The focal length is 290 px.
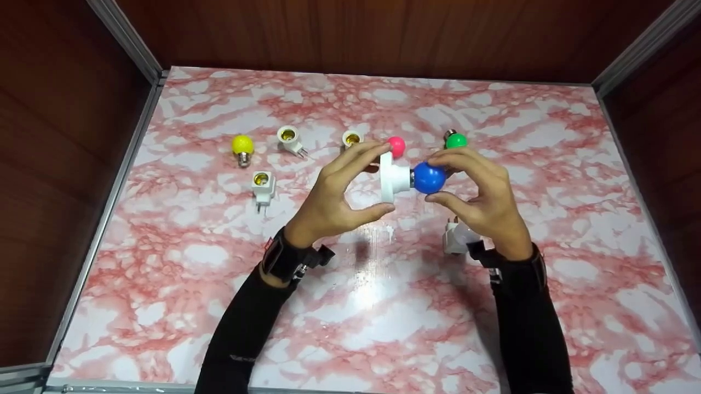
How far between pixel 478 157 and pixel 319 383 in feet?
1.409

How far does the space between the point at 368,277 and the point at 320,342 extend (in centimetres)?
14.1

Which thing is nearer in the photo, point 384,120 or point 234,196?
point 234,196

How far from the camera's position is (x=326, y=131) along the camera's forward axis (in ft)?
2.216

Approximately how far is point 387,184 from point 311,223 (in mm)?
111

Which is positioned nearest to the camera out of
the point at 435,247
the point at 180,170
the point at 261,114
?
the point at 435,247

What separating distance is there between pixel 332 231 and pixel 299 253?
5.6 centimetres

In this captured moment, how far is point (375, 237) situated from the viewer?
1.885ft

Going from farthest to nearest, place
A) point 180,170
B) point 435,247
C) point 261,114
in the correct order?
point 261,114 → point 180,170 → point 435,247

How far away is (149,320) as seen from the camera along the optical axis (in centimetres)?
50.8

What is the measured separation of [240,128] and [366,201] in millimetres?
342

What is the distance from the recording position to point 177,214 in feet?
1.926

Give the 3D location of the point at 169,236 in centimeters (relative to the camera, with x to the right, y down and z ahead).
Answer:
(-34.6, 7.2, 56.8)

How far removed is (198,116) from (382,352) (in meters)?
0.647

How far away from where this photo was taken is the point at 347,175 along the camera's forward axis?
35.8cm

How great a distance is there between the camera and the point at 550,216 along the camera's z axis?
603mm

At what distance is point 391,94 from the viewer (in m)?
0.724

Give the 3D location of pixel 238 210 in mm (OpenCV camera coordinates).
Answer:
(-219, 23, 594)

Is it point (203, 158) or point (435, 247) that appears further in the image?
point (203, 158)

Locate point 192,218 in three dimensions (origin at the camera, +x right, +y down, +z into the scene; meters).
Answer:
(-0.309, 0.038, 0.585)

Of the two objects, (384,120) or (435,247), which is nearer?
(435,247)

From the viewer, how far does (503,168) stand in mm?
357

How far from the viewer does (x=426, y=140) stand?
2.209 ft
